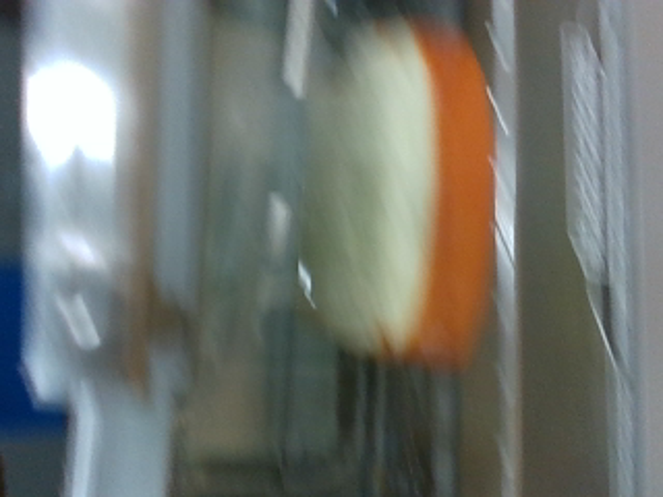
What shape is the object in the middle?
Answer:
It looks like a tall, rounded oval, though the photo is blurry.
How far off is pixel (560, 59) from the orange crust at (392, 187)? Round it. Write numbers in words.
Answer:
Eight centimetres
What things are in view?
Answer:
A rounded pale and orange object, shiny metallic surfaces, and a patch of blue at the left edge, all blurred.
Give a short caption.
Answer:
Blurry close-up of a pale and orange object among metallic surfaces
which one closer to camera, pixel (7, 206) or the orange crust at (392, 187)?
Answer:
The orange crust at (392, 187)
